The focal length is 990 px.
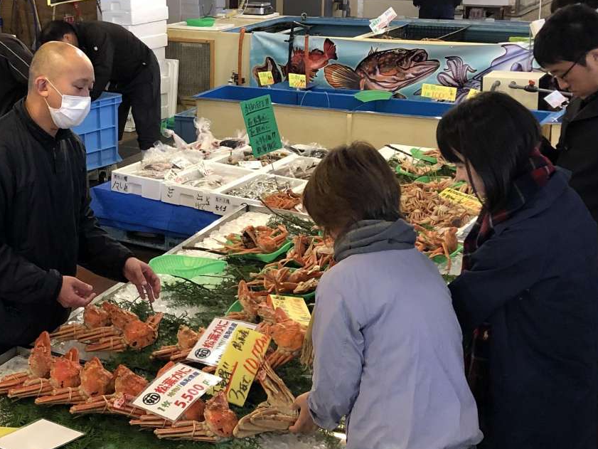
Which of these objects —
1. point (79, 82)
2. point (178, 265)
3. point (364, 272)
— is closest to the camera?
point (364, 272)

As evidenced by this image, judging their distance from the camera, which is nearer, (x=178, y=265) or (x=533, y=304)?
(x=533, y=304)

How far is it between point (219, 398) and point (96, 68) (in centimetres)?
494

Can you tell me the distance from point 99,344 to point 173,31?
6947mm

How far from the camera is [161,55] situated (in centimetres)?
915

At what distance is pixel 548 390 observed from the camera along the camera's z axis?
273cm

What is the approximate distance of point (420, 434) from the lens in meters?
2.43

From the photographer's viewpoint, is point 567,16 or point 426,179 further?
point 426,179

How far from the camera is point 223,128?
762 centimetres

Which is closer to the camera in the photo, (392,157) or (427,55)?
(392,157)

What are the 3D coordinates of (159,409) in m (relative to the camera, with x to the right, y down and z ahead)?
(-0.39, 0.52, 2.78)

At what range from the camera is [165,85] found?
9309 mm

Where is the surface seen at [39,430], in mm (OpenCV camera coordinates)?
(-710, 564, 2676)

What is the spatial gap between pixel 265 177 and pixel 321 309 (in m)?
3.27

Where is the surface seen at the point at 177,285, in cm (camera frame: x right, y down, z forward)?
(-48, 24, 390)

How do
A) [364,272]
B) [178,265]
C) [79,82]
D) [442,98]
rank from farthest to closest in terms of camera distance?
[442,98]
[178,265]
[79,82]
[364,272]

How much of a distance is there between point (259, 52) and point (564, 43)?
4644 mm

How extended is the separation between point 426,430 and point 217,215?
10.1 feet

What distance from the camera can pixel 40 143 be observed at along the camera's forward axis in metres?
3.29

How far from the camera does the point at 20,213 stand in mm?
3294

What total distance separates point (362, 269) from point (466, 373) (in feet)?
1.95

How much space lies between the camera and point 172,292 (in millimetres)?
3845

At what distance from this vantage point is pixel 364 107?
719cm
